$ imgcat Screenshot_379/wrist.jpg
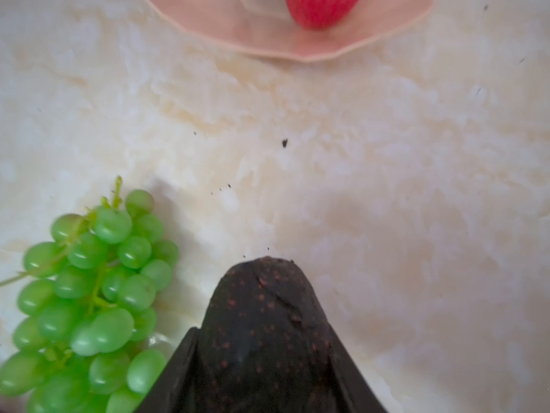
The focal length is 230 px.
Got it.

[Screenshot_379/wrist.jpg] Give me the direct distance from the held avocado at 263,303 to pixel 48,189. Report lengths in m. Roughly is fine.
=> ~0.20 m.
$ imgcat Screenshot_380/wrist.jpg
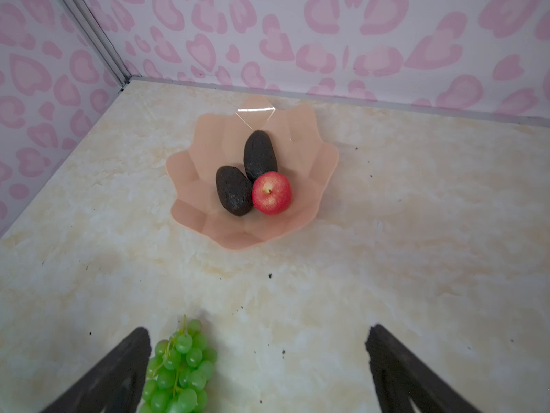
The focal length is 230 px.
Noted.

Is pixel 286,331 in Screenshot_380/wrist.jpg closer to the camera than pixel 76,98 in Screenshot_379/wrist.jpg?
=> No.
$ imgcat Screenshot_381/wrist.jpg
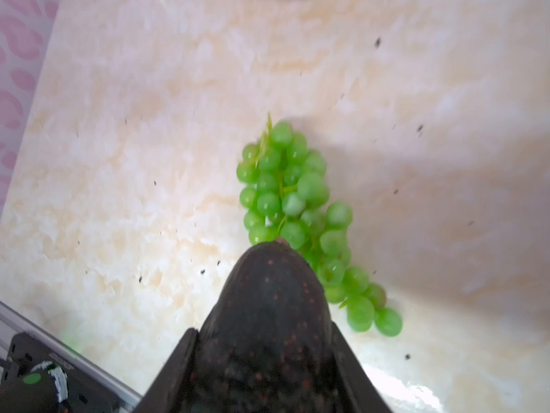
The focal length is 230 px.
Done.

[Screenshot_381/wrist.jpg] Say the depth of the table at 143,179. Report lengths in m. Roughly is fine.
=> ~0.27 m.
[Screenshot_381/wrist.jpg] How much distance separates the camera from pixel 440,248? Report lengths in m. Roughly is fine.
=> ~0.19 m.
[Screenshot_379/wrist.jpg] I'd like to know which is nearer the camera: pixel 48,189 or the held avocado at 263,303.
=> The held avocado at 263,303.
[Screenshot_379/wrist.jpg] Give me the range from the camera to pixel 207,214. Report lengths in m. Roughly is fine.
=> ~0.17 m.
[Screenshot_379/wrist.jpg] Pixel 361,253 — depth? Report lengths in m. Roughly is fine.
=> ~0.18 m.
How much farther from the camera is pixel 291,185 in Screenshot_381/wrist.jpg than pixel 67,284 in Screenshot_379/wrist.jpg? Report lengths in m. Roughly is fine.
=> 0.07 m.
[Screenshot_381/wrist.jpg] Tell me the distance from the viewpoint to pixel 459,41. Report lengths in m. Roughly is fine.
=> ~0.20 m.
